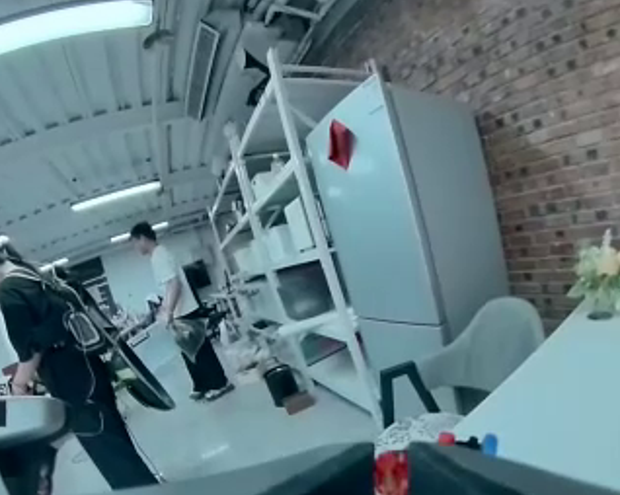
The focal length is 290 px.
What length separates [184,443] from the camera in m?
2.034

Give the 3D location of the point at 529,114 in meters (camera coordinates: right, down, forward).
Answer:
(0.856, -0.596, 0.962)

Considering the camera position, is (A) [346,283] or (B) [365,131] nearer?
(B) [365,131]

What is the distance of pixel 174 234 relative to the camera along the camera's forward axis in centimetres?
483.7

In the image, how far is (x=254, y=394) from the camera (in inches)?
98.45

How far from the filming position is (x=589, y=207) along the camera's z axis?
2.636ft

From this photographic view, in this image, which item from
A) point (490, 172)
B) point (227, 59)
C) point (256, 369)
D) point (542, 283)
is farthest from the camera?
point (256, 369)

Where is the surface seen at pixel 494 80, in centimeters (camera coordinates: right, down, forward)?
(75.6, -77.8, 106.9)

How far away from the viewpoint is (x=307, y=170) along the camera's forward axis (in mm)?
1414

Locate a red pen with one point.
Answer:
(388,490)

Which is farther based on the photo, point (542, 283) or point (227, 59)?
point (227, 59)

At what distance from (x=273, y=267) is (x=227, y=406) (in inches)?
53.65

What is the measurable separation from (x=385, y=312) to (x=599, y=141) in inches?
42.66

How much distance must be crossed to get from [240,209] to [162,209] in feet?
8.769

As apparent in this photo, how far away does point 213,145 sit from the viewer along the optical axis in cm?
440.2

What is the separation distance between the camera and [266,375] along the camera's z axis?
7.195 feet

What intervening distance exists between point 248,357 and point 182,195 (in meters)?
2.947

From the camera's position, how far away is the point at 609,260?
0.401 m
